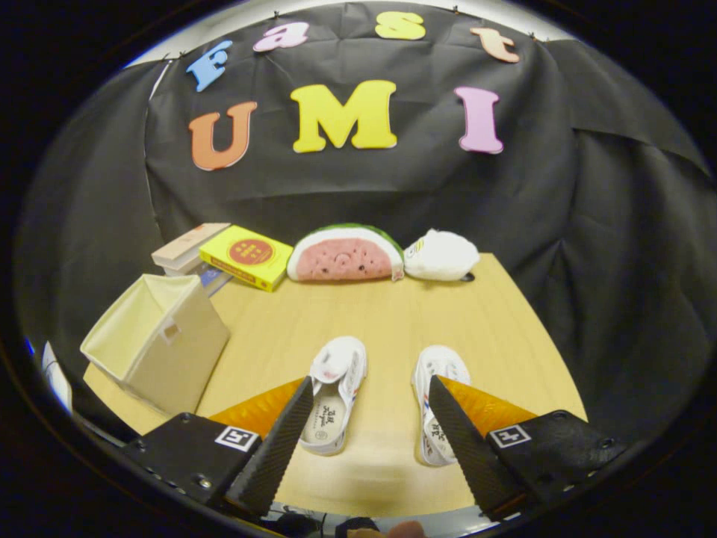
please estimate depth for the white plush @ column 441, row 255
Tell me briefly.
Estimated at 21.6 inches.
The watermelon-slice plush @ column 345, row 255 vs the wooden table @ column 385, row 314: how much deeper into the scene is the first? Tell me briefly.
Around 3.1 inches deeper.
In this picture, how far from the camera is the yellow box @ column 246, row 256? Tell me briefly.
I'd say 25.0 inches.
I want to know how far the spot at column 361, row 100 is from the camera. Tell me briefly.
Estimated at 23.9 inches.
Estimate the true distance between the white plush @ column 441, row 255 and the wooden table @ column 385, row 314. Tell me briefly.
Around 8.2 inches, point to point.
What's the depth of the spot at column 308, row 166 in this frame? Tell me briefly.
Somewhere near 29.4 inches.
